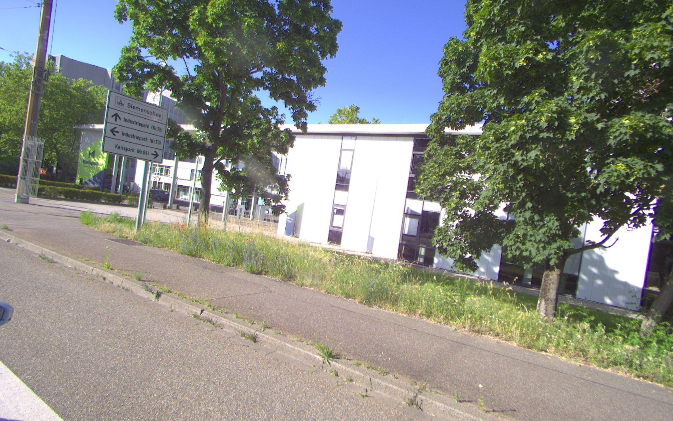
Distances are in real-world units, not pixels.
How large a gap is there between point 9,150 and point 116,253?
2139 inches

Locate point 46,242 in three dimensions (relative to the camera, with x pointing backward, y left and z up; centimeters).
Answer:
(-817, 688, -51)

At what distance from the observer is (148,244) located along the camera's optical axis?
1002 centimetres

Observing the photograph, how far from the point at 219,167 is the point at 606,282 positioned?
61.5ft

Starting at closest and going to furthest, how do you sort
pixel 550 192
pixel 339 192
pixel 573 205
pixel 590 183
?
pixel 550 192 < pixel 573 205 < pixel 590 183 < pixel 339 192

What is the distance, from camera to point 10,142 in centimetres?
4427

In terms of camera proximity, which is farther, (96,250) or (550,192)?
(96,250)

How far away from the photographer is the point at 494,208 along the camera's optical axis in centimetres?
965

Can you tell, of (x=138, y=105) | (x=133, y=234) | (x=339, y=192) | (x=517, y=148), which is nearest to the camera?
(x=517, y=148)

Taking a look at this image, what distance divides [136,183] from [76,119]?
37041 millimetres

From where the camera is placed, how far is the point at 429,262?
2298 centimetres

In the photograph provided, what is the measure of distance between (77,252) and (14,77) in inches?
2014

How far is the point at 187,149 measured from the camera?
14.4 meters

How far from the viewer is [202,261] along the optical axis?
854cm

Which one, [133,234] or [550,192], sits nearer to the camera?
[550,192]

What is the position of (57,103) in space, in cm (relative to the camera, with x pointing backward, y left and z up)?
(-4352, 3527, 1410)

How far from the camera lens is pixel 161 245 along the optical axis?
9.90m

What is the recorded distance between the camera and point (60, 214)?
15.8 metres

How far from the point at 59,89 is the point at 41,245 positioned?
53.2 metres

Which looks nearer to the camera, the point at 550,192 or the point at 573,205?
the point at 550,192

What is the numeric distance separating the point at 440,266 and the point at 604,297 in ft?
25.9

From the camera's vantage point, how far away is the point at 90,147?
45418mm

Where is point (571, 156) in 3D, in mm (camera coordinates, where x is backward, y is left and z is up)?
(-6949, -4691, 1228)
